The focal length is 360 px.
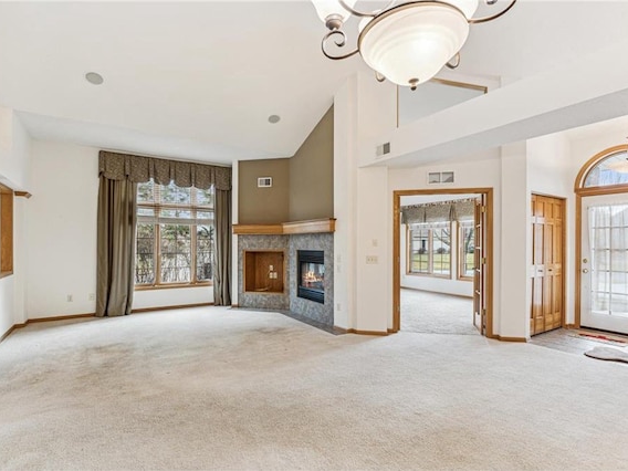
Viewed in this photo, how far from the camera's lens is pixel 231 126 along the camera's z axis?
5800mm

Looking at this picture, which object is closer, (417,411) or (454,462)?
(454,462)

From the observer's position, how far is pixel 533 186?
16.6 feet

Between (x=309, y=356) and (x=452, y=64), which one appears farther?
(x=309, y=356)

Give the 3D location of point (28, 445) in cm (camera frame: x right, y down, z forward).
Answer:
(-186, 136, 234)

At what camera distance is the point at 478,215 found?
5.58m

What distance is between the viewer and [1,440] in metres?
2.39

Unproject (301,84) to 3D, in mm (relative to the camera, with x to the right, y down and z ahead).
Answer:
(-183, -2158, 5182)

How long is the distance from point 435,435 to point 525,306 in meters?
3.04

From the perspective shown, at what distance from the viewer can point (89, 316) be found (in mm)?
6241

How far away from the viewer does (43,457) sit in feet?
7.27

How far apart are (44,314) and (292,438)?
218 inches

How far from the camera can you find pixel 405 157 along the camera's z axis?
14.8ft

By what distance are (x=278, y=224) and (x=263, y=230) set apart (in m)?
0.30

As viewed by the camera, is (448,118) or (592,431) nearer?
(592,431)

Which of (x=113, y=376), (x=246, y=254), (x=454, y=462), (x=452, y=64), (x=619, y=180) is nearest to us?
(x=454, y=462)

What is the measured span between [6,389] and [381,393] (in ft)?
10.9

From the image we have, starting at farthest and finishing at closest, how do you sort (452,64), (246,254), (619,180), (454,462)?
(246,254) > (619,180) > (452,64) > (454,462)

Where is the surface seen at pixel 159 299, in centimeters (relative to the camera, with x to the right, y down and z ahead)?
(-296, 122, 693)

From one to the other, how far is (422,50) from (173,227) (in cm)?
628

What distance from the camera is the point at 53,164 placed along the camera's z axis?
19.7ft

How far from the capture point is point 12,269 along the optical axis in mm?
5432

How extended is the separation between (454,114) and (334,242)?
2.51 meters
